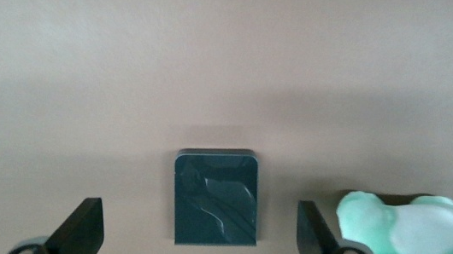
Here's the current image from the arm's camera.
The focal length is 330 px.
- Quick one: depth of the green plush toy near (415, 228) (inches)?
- Roughly 9.0 inches from the viewpoint.
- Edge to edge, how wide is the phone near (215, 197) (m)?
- Roughly 0.072 metres.
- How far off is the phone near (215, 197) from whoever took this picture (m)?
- Roughly 0.291 metres.
